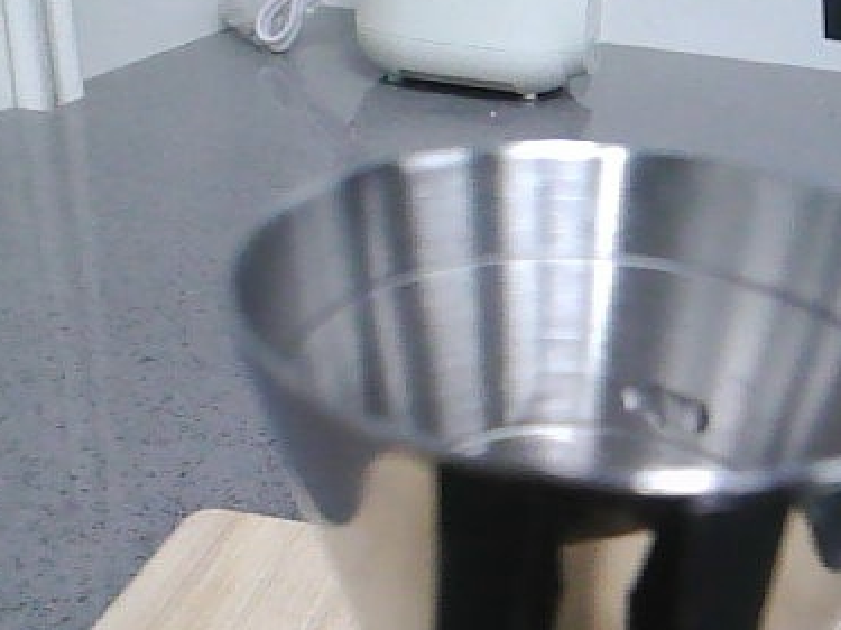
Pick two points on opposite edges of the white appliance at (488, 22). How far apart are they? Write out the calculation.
Real span ≈ 21.4 cm
Endpoints: (357, 22), (597, 22)
Span in the image = 597 − 357 = 240 px
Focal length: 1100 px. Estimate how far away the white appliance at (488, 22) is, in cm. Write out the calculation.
Depth = focal length × real span / span in the image = 1100 × 21.4 / 240 = 98.1 cm
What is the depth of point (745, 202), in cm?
11.1
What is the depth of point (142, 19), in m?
0.95
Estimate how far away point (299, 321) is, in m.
0.10
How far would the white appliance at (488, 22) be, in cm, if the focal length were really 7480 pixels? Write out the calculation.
Depth = focal length × real span / span in the image = 7480 × 21.4 / 240 = 667.0 cm
